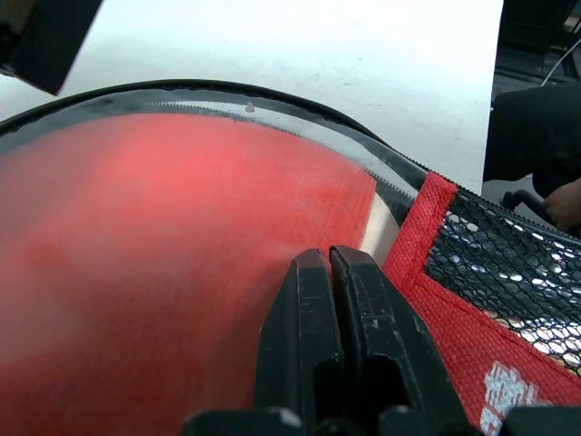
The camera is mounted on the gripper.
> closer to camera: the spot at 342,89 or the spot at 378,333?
spot at 378,333
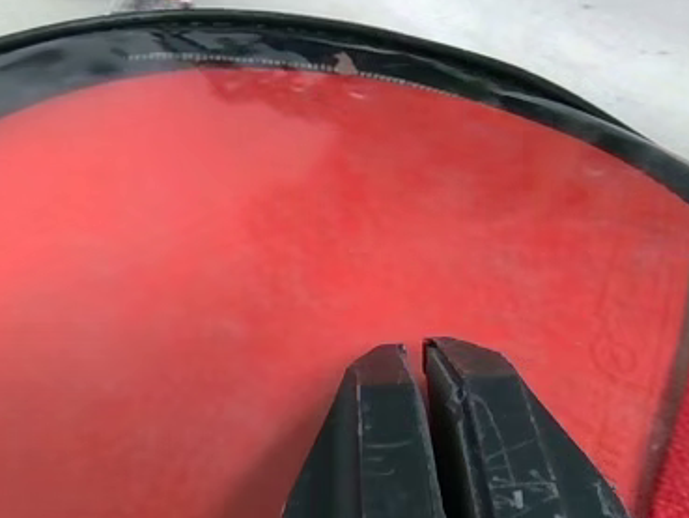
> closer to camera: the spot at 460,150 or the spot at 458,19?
spot at 460,150
